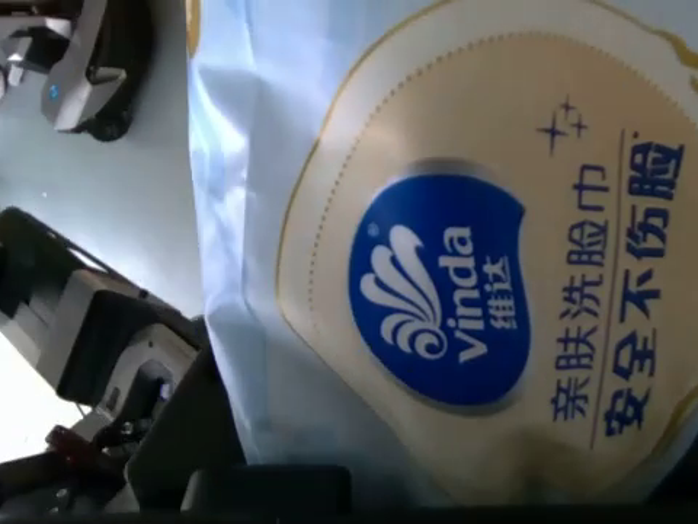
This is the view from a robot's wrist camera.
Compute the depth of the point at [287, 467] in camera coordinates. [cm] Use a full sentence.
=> From where the picture was taken, the point at [287, 467] is about 7.1 cm away.
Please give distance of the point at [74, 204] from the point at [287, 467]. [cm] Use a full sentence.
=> Going straight from the point at [74, 204] to the point at [287, 467] covers 181.5 cm.
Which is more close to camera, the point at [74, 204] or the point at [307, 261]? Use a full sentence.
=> Of the point at [74, 204] and the point at [307, 261], the camera is closer to the point at [307, 261].
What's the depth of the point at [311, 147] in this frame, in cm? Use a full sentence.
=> The distance between the lens and the point at [311, 147] is 6.3 cm.
